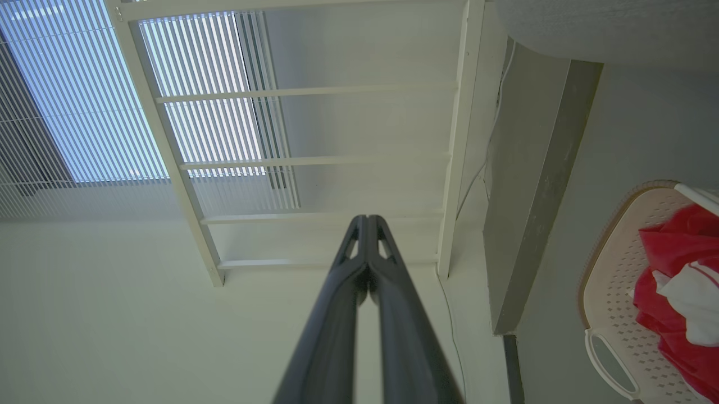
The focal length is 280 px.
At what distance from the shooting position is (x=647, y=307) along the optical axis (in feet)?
1.32

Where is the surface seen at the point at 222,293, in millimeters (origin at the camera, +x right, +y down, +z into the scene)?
(-524, 359, 1064)

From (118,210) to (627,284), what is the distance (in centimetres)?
172.5

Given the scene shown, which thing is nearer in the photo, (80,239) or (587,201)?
(587,201)

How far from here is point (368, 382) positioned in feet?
3.01

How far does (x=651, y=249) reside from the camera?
0.38 meters

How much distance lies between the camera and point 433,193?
1.08 meters

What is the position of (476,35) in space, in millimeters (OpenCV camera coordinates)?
(290, -401, 647)

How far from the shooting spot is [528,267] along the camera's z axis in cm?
81.0

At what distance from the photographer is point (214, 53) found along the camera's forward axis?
0.78 metres

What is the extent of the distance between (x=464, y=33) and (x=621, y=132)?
39.9cm

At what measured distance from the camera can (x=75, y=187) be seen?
1.20 meters

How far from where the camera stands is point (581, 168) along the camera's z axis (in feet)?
2.06

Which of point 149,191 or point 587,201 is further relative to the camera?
point 149,191

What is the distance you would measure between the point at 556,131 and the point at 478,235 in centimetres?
53.2

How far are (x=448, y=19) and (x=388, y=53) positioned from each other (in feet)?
0.68

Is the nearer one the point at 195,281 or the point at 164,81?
the point at 164,81

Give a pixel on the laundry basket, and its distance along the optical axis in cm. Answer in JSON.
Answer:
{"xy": [612, 292], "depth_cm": 44.6}
